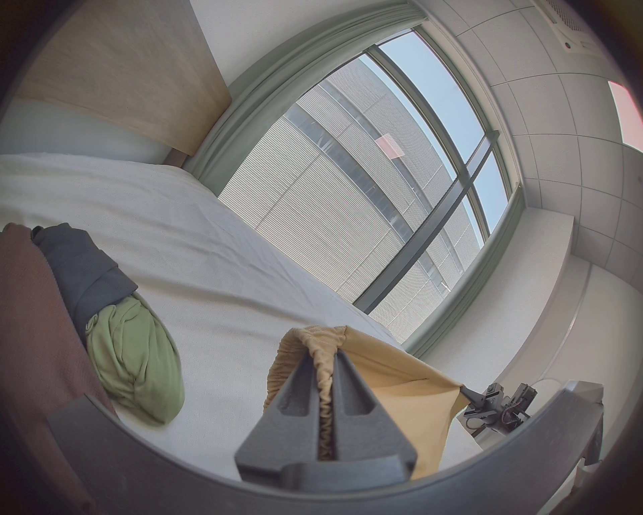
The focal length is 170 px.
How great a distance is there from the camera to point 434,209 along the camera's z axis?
139.0 cm

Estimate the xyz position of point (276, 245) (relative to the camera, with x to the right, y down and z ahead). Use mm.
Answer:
(-303, -87, 1162)

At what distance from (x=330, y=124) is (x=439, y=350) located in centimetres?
235.3

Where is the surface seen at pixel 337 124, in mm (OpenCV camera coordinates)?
(114, -903, 1002)

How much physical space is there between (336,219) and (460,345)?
6.067 ft

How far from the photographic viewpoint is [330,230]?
1225mm

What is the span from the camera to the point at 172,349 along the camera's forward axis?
140mm

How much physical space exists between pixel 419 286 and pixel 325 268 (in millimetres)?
935

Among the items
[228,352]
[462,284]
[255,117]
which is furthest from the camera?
[462,284]

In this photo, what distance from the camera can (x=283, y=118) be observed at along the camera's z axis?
35.78 inches

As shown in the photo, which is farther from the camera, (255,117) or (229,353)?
(255,117)

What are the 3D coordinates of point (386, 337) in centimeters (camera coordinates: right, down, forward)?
(46.7, 57.1, 113.3)

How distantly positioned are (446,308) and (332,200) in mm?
1538

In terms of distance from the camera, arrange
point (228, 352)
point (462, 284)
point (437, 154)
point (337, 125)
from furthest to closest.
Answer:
point (462, 284) → point (437, 154) → point (337, 125) → point (228, 352)

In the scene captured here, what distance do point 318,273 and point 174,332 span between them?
45.00 inches

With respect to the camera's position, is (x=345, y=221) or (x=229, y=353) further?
(x=345, y=221)

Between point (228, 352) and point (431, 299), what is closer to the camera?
point (228, 352)

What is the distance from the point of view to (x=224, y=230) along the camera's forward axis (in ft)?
1.96

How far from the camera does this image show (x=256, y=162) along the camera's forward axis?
37.58 inches

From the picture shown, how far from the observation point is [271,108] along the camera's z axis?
73.4 cm

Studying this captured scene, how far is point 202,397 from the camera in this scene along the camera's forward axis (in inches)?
5.64

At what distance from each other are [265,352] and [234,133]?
1013 millimetres

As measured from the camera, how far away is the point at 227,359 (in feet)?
0.71
